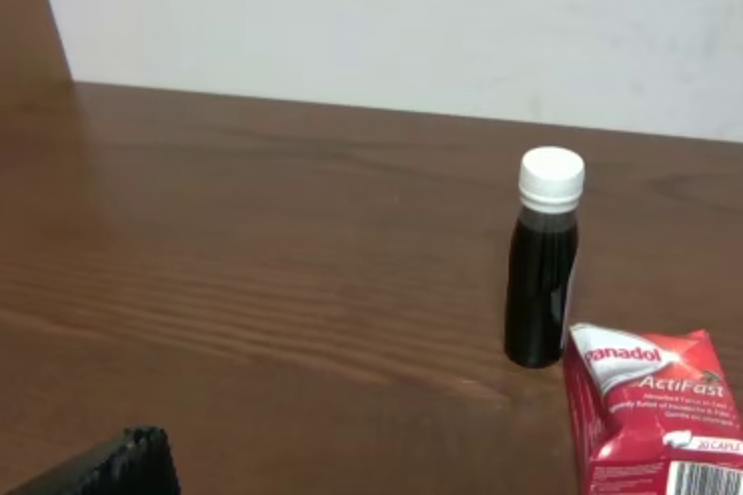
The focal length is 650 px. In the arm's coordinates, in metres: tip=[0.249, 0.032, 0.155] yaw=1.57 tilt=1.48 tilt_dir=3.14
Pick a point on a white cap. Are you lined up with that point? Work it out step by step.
White cap: pixel (549, 163)
Where the gripper would land if it went straight down: below the picture
Offset right in the picture ≈ 0.040 m
Offset up in the picture ≈ 0.210 m
Picture right, in the arm's axes = (cos(yaw), sin(yaw)) = (cos(1.57), sin(1.57)) = (0.001, 1.000)
Picture up, in the arm's axes = (-sin(yaw), cos(yaw)) = (-1.000, 0.001)
Move = offset right × picture right + offset up × picture up = 0.040 × (0.001, 1.000) + 0.210 × (-1.000, 0.001) = (-0.210, 0.040) m
Target = tip + move = (0.249, 0.032) + (-0.210, 0.040) = (0.039, 0.072) m
Length of the move = √((-0.210)² + 0.040²) = 0.214 m
Lined up (within 0.02 m)? 0.214 ≥ 0.02, so no
